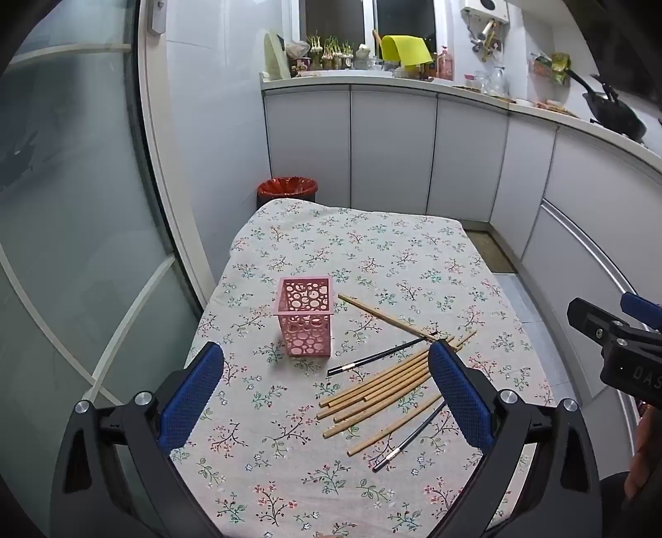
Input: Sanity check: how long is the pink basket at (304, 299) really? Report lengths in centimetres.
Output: 11.9 cm.
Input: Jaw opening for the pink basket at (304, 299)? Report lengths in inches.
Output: 2.6 in.
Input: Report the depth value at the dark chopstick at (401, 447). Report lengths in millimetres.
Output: 253 mm.
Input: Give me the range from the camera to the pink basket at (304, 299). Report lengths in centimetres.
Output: 39.5 cm.
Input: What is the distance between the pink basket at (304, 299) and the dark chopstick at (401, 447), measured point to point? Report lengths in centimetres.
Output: 25.8 cm.
